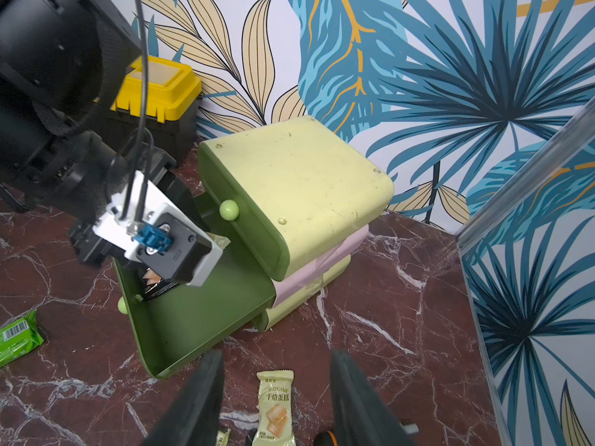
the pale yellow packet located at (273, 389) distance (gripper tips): 0.304 m.
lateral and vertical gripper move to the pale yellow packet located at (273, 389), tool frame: Left: 0.006 m, then down: 0.264 m.
